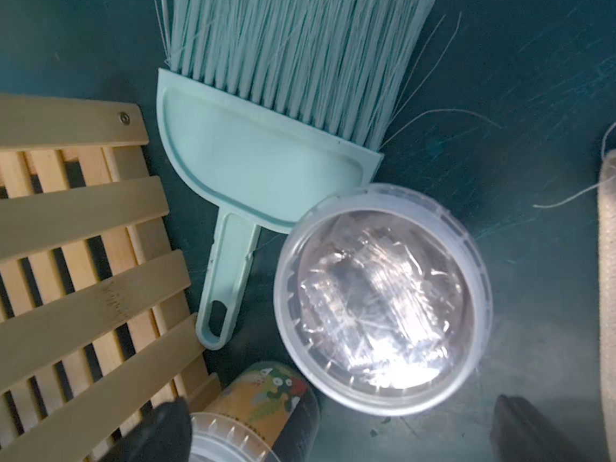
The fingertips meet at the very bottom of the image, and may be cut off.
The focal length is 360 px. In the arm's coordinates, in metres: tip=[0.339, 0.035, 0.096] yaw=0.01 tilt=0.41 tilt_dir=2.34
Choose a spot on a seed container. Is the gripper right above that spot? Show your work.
Seed container: pixel (382, 299)
Where the gripper would land: (361, 370)
Error right in the image ≈ 0.006 m
Error up in the image ≈ 0.024 m
Image right, in the arm's axes = (cos(yaw), sin(yaw)) = (cos(0.01), sin(0.01)) = (1.000, 0.010)
Image up, in the arm's axes = (-sin(yaw), cos(yaw)) = (-0.010, 1.000)
Move = error right × image right + error up × image up = 0.006 × (1.000, 0.010) + 0.024 × (-0.010, 1.000) = (0.006, 0.024) m
Goal = tip + move = (0.339, 0.035) + (0.006, 0.024) = (0.345, 0.059) m
Distance to move = √(0.006² + 0.024²) = 0.025 m
Lined up (within 0.02 m)? 0.025 ≥ 0.02, so no
